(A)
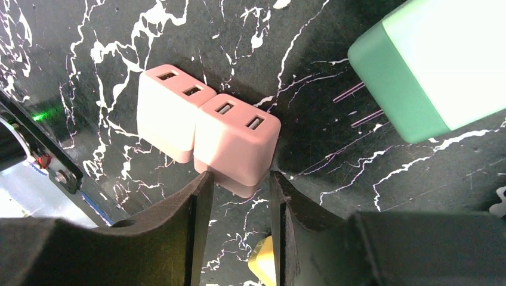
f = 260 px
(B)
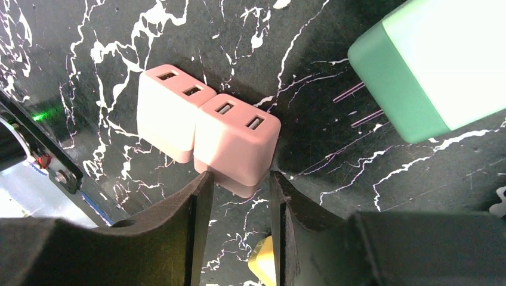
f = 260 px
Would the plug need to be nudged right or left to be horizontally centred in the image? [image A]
right
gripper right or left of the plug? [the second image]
right
